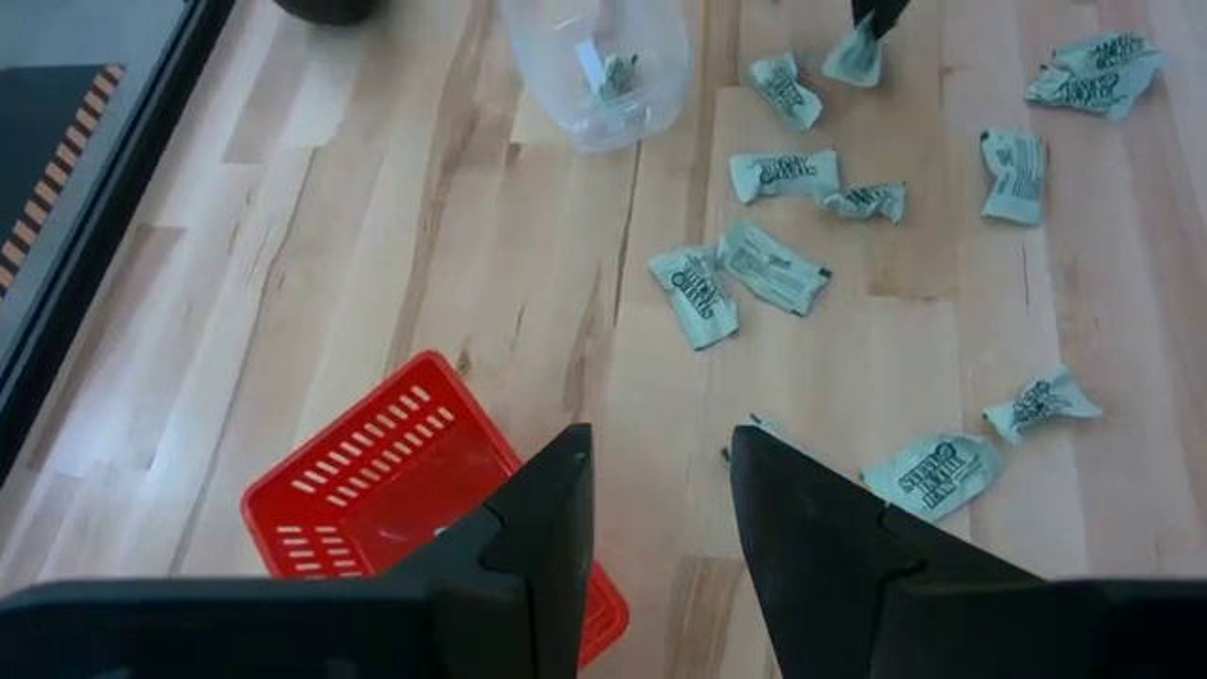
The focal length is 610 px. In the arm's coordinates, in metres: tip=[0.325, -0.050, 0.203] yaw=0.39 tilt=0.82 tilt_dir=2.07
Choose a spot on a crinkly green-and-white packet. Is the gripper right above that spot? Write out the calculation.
Crinkly green-and-white packet: pixel (1049, 397)
Going straight down, the gripper lands at: (680, 573)
Gap right in the image ≈ 0.174 m
Gap up in the image ≈ 0.071 m
Image right, in the arm's axes = (cos(yaw), sin(yaw)) = (cos(0.39), sin(0.39)) = (0.925, 0.380)
Image up, in the arm's axes = (-sin(yaw), cos(yaw)) = (-0.380, 0.925)
Move = gap right * image right + gap up * image up = 0.174 * (0.925, 0.380) + 0.071 * (-0.380, 0.925) = (0.134, 0.132) m
Goal = tip + move = (0.325, -0.050) + (0.134, 0.132) = (0.459, 0.082) m
Distance to move = sqrt(0.134^2 + 0.132^2) = 0.188 m
Lined up (within 0.02 m)? 0.188 >= 0.02, so no
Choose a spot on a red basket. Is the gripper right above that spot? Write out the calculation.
Red basket: pixel (412, 459)
Going straight down, the gripper lands at: (680, 573)
Gap right in the image ≈ -0.138 m
Gap up in the image ≈ 0.058 m
Image right, in the arm's axes = (cos(yaw), sin(yaw)) = (cos(0.39), sin(0.39)) = (0.925, 0.380)
Image up, in the arm's axes = (-sin(yaw), cos(yaw)) = (-0.380, 0.925)
Move = gap right * image right + gap up * image up = -0.138 * (0.925, 0.380) + 0.058 * (-0.380, 0.925) = (-0.150, 0.001) m
Goal = tip + move = (0.325, -0.050) + (-0.150, 0.001) = (0.175, -0.049) m
Distance to move = sqrt((-0.150)^2 + 0.001^2) = 0.150 m
Lined up (within 0.02 m)? 0.150 >= 0.02, so no
